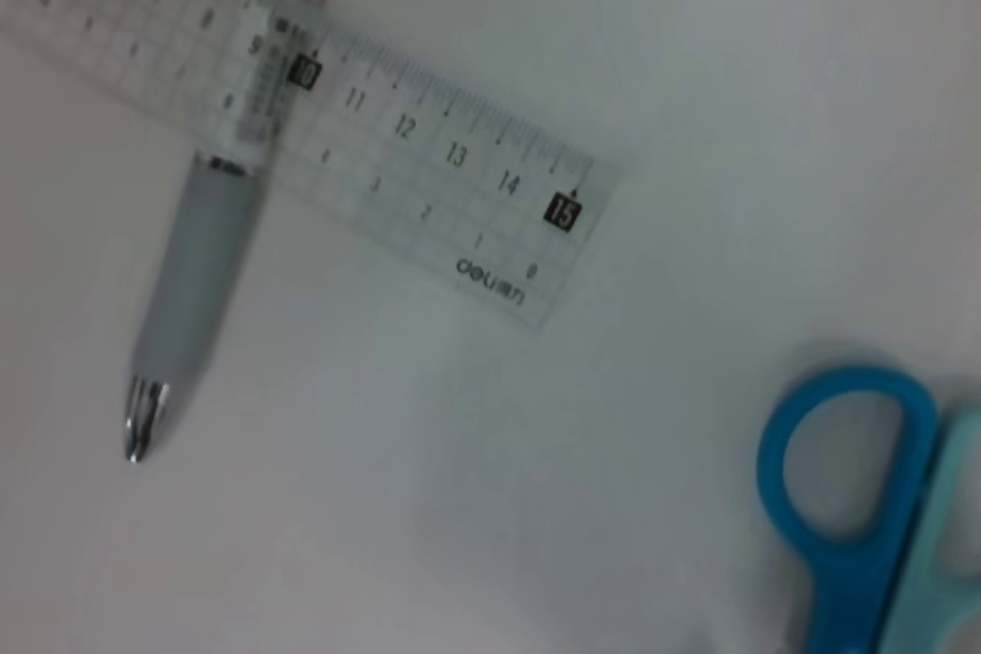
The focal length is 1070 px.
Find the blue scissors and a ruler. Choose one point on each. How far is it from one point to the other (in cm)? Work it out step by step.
Blue scissors: at (902, 497), depth ≈ 17.6 cm
Ruler: at (352, 142), depth ≈ 18.5 cm
Gap across the image ≈ 10.9 cm
Depth gap = 18.5 - 17.6 = 0.9 cm
Straight-line distance = √(gap across the image² + depth gap²) = √(10.9² + 0.9²) = 10.9 cm
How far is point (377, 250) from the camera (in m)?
0.188
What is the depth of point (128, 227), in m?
0.192
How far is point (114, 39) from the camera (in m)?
0.190
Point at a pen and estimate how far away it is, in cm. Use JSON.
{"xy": [220, 230], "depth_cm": 18.5}
